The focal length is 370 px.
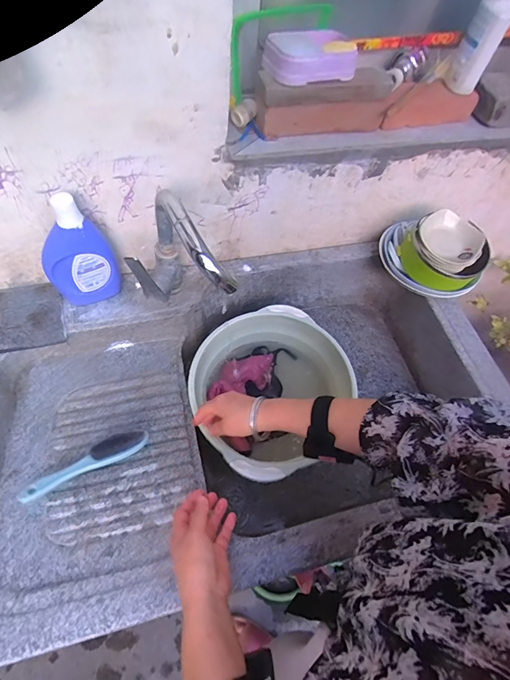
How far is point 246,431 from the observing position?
0.50 m

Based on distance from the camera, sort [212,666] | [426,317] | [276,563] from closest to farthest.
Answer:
[212,666] < [276,563] < [426,317]

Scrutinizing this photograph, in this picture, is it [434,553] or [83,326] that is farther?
[83,326]

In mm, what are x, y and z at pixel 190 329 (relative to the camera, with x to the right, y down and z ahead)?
(-127, -21, 728)

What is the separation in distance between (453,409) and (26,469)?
583 mm

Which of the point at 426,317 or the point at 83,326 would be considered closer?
the point at 83,326

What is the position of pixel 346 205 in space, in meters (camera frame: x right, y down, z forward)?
(0.174, -0.256, 0.701)

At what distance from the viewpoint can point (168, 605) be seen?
1.476ft

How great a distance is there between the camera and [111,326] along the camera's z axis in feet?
2.12

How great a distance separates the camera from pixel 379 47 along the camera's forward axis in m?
0.58

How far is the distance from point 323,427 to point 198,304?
358mm

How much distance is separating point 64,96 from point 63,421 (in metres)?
0.47

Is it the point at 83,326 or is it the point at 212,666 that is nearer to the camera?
the point at 212,666

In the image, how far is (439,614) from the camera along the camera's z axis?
247 millimetres

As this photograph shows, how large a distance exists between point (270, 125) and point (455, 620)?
59.5 centimetres

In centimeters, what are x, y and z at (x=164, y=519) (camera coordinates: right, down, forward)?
(-12.6, 25.0, 51.2)

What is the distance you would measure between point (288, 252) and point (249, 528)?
0.54 meters

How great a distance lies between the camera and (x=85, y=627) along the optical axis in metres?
0.43

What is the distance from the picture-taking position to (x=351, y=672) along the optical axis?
0.940 ft

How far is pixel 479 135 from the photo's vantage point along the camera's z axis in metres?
0.65

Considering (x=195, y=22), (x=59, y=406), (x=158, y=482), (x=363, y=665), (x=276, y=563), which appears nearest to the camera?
(x=363, y=665)

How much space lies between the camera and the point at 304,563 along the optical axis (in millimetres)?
483

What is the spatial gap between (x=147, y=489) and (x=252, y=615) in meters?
0.82
